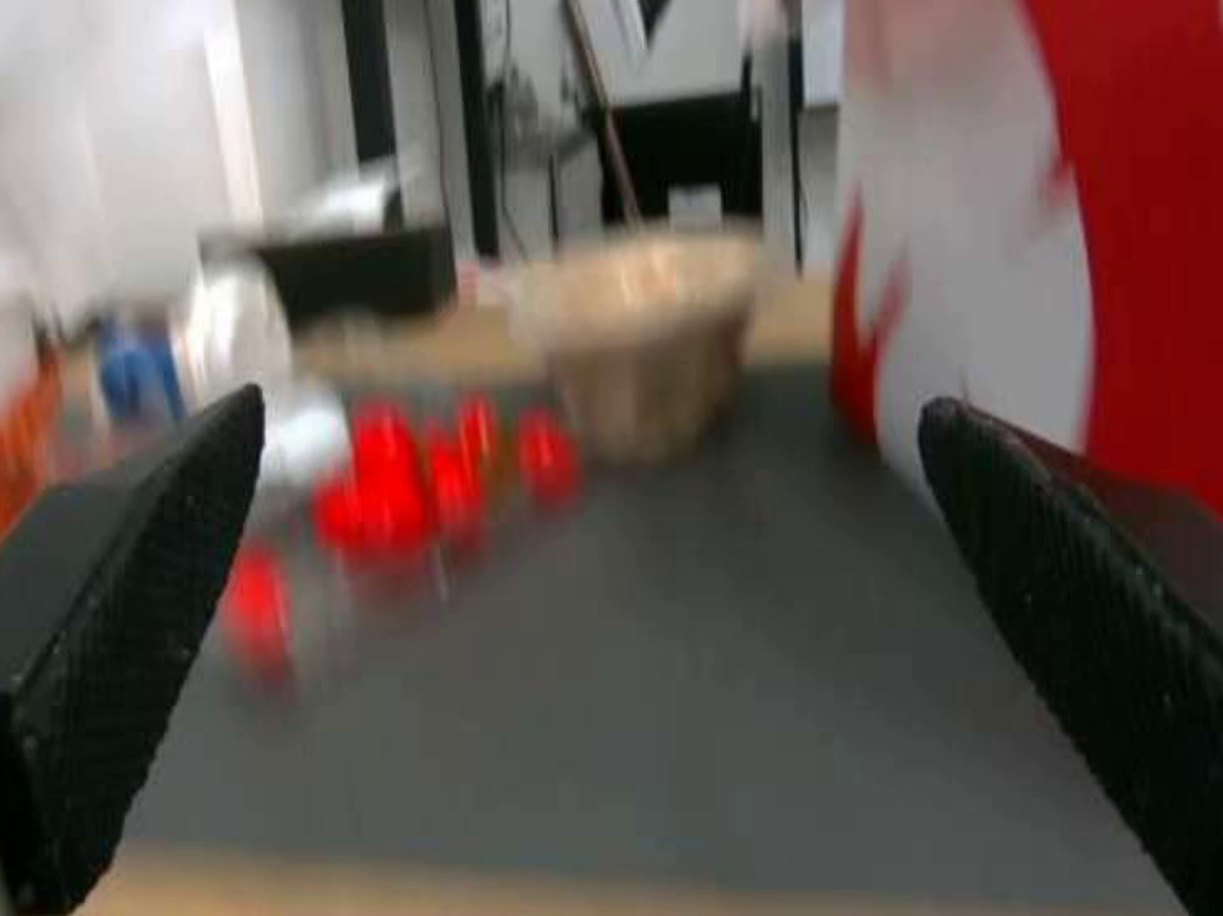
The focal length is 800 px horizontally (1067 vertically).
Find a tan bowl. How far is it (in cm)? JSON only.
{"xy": [636, 322], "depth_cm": 39.2}
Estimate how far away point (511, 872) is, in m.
0.206
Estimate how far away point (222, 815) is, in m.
0.236
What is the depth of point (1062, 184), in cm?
22.6
